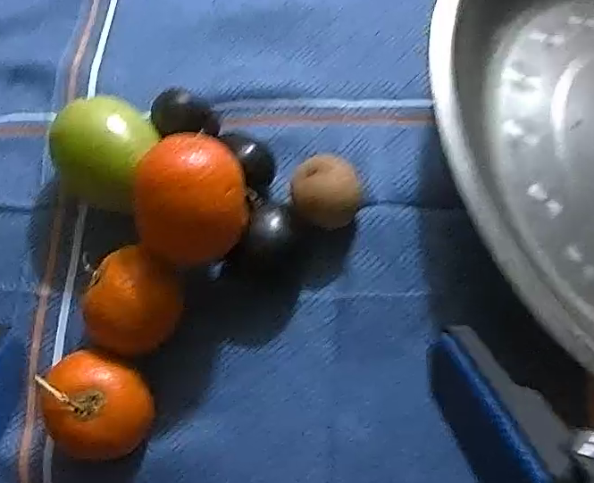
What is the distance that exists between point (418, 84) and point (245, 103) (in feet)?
0.237

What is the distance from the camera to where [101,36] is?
0.229 m

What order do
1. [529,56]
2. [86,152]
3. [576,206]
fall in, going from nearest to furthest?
[86,152] < [576,206] < [529,56]

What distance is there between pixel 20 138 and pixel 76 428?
13.1 centimetres

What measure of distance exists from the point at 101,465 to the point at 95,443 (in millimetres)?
25

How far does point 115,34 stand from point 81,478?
7.48 inches

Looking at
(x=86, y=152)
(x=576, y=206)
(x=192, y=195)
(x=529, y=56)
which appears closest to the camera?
(x=192, y=195)

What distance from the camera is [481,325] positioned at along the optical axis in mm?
185

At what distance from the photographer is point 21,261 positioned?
19.5 cm

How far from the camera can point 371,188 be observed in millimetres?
200

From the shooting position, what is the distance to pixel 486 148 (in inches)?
7.95

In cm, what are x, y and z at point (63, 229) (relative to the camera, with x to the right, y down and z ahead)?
(-9.0, -0.4, 19.9)

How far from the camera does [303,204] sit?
0.184 metres

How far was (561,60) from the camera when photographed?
0.721 feet

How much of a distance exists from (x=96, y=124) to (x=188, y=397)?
0.100m

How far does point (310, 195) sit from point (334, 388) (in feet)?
0.215

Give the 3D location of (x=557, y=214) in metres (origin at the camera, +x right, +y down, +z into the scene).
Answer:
(0.103, -0.008, 0.198)

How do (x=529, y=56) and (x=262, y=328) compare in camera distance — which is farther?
(x=529, y=56)

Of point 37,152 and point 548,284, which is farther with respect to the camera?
point 37,152

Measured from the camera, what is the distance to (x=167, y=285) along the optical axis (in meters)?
0.164

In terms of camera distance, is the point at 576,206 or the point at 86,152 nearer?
the point at 86,152

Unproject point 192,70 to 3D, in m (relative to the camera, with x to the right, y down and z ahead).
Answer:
(-0.043, -0.072, 0.220)

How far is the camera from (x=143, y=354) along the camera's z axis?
6.61 inches
